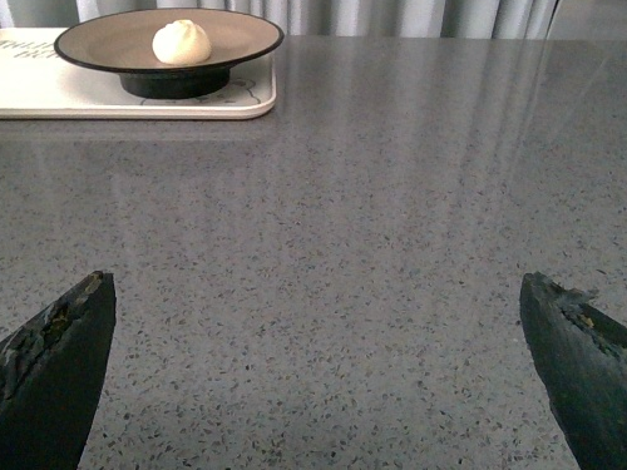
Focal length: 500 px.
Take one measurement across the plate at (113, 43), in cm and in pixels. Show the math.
Physical size ≈ 18.9 cm
Edge pixels: (62, 57), (271, 50)
Apparent size = √((271 − 62)² + (57 − 50)²) = 209 px
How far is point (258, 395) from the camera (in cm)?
20.8
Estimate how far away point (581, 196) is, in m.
0.35
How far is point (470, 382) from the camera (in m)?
0.21
